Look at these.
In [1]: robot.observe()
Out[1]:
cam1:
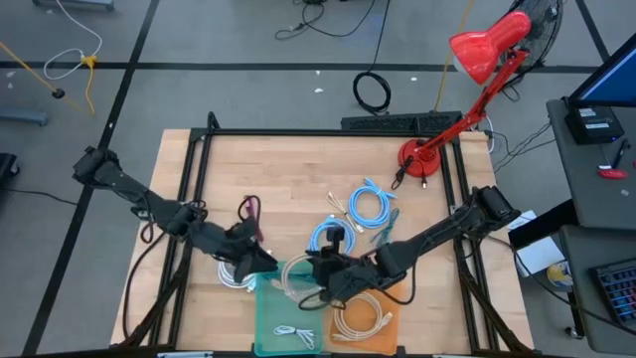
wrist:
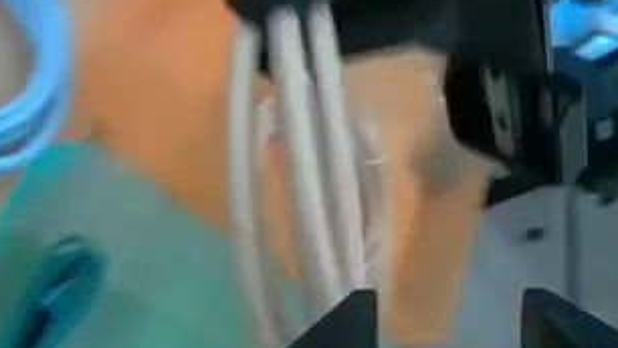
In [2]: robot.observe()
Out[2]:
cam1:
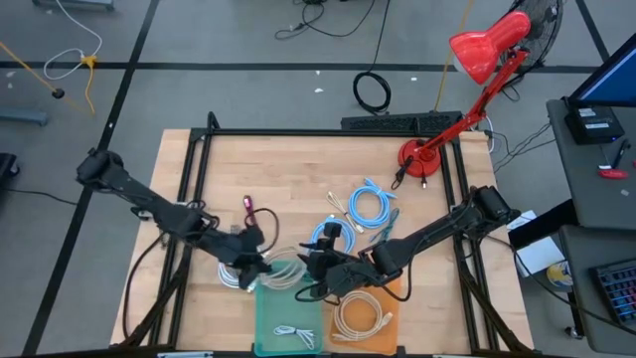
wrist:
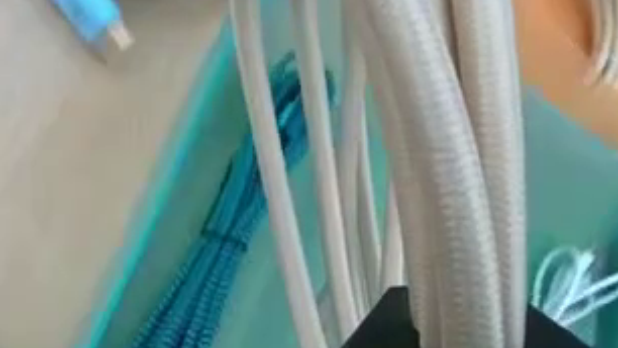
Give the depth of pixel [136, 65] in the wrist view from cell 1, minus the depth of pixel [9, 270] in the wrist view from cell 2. 17.4 cm.
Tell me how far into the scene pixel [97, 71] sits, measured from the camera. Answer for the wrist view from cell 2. 25.0 cm.
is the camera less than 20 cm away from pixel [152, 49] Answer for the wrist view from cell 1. No.
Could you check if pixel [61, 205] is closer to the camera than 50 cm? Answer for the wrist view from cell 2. Yes.
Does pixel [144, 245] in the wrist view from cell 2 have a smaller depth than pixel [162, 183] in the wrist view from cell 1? Yes.
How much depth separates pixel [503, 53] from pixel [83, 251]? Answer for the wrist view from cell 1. 12.5 cm.
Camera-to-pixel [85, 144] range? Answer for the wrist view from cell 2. 24.1 cm.
